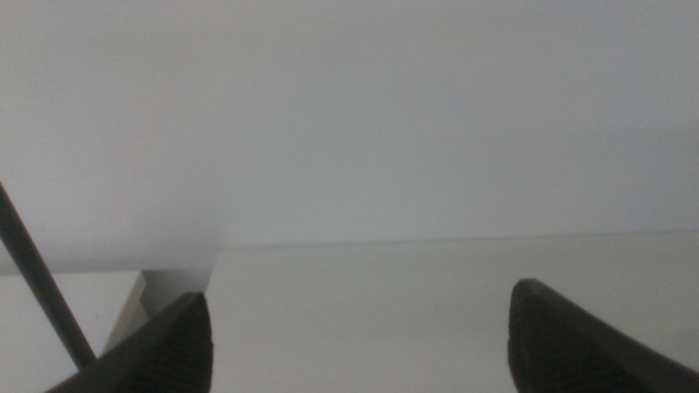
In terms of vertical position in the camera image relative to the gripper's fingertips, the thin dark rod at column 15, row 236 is further up.
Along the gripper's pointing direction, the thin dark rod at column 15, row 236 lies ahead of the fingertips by 21.5 centimeters.
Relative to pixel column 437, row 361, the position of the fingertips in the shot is higher.
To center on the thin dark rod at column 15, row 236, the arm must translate left.
